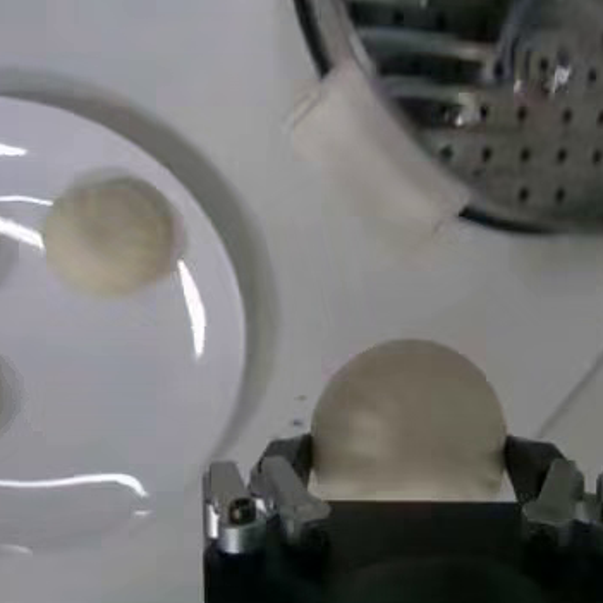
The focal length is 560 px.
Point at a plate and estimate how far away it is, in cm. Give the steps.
Location: (119, 368)
Edge pixels: (36, 103), (36, 550)
Span in the image = 550 − 103 = 447 px
Actual span ≈ 32.7 cm
Depth = focal length × actual span / span in the image = 560 × 32.7 / 447 = 41.0 cm
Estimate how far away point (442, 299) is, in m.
0.48
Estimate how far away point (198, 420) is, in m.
0.44
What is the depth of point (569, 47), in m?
0.32
